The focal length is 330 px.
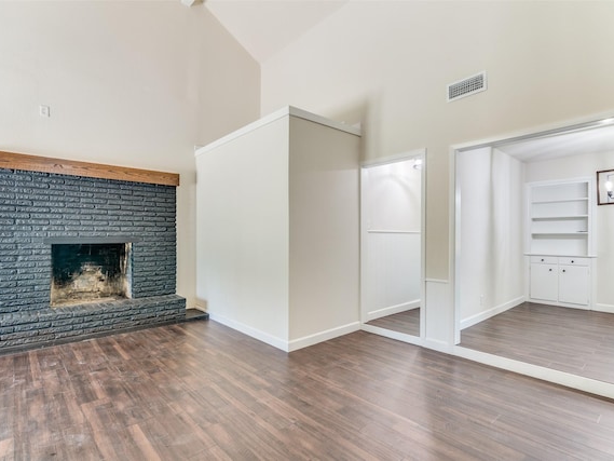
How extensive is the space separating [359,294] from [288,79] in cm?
389

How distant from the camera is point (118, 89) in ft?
15.5

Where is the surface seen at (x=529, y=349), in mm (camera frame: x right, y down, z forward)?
(2397, 1280, 3571)

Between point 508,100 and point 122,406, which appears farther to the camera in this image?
point 508,100

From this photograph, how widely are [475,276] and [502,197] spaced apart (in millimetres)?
1687

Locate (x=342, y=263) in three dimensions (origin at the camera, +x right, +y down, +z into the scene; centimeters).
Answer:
(46, 43, 424)

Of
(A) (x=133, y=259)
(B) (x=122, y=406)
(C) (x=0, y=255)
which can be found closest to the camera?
(B) (x=122, y=406)

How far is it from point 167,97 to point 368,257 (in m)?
3.95

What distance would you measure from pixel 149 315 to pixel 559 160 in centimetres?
725

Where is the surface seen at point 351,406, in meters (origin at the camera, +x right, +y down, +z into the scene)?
(0.33, 1.32, 2.49)

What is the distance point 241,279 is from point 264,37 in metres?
4.23

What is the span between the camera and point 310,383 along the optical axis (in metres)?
2.86

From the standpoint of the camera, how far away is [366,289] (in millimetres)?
4505

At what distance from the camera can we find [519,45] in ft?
10.2

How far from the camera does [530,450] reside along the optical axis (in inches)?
78.1

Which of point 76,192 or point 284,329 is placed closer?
point 284,329

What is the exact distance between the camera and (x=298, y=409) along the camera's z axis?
243cm

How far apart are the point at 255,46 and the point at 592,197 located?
640cm

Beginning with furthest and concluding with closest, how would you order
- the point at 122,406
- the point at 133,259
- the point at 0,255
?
the point at 133,259 > the point at 0,255 > the point at 122,406

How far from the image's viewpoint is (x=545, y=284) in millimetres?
5973

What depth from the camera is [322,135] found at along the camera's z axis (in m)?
3.95

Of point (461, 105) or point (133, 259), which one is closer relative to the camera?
point (461, 105)

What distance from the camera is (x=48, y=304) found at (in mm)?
4166
